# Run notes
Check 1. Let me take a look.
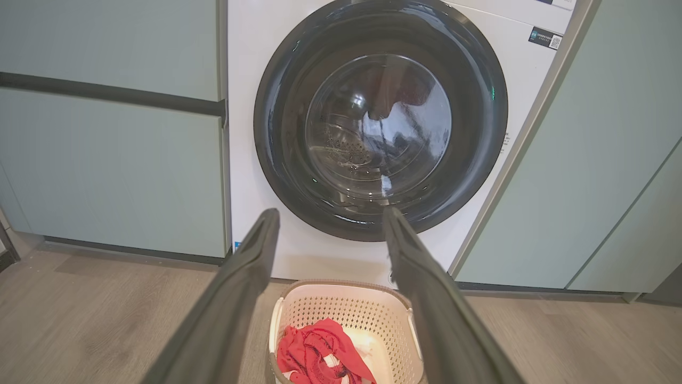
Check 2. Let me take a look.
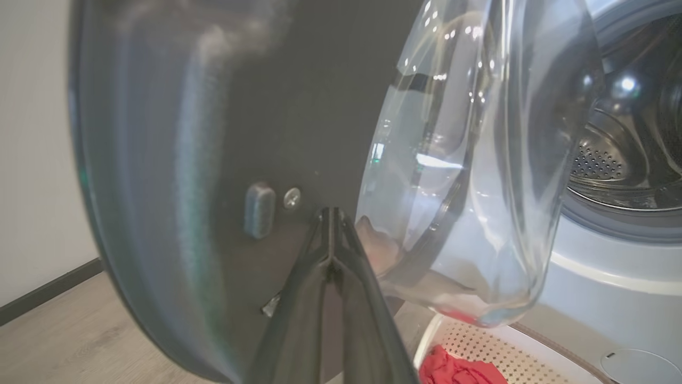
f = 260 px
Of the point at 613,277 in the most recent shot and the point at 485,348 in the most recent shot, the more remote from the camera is the point at 485,348 in the most recent shot.
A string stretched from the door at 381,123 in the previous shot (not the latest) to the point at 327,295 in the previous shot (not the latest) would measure 40.7 cm.
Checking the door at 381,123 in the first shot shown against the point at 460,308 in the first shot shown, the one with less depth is the point at 460,308 in the first shot shown.
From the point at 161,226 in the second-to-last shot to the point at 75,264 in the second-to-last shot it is 33.0 cm.
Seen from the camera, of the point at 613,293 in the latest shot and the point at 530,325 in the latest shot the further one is the point at 530,325 in the latest shot.
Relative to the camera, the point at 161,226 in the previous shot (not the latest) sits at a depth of 64.2 cm.
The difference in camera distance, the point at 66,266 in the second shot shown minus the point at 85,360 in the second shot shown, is 14.7 cm.
